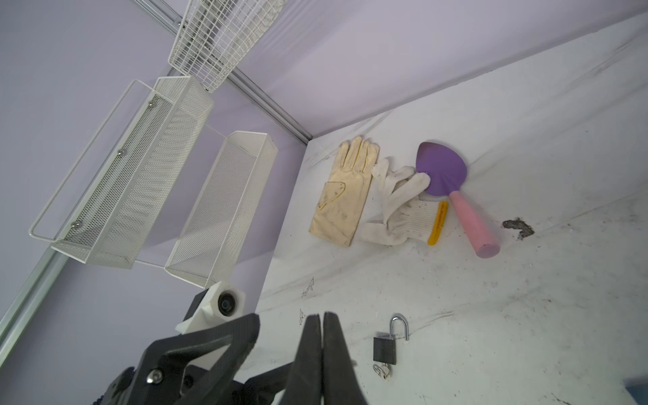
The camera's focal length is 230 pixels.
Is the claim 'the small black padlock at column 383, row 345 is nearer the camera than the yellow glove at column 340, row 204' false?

No

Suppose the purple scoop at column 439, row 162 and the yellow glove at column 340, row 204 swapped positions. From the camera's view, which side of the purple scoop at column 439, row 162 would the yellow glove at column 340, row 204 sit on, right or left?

Right

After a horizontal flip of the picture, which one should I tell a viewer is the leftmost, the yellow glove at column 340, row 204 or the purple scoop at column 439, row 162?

The purple scoop

